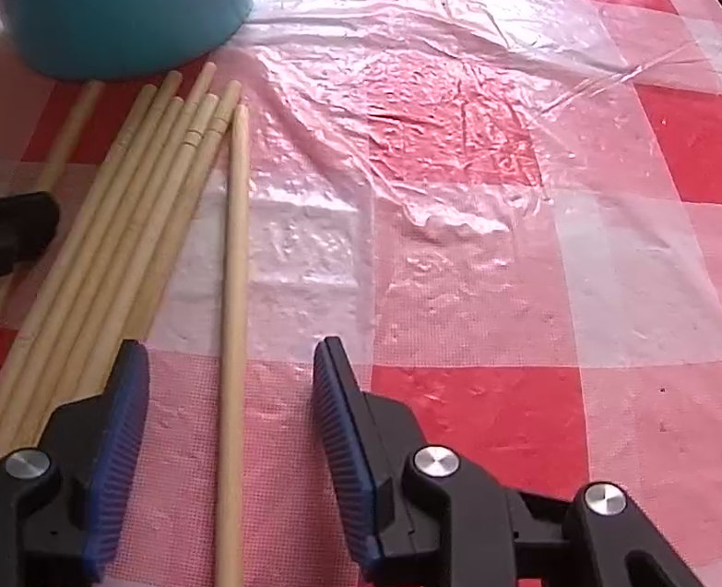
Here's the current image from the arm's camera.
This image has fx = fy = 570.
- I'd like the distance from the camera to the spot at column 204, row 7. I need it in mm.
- Seen from the camera, the spot at column 204, row 7 lies at a depth of 165 millimeters.
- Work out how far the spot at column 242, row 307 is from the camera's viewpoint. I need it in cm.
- Looking through the camera, the spot at column 242, row 307 is about 13.9 centimeters away.
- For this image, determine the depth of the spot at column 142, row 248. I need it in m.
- The spot at column 142, row 248 has a depth from the camera of 0.142 meters.
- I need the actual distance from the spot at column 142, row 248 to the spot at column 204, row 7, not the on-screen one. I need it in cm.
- The distance of the spot at column 142, row 248 from the spot at column 204, row 7 is about 8.6 centimeters.
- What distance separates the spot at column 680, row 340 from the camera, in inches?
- The spot at column 680, row 340 is at a depth of 5.8 inches.
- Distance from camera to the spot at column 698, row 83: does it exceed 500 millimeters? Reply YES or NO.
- NO
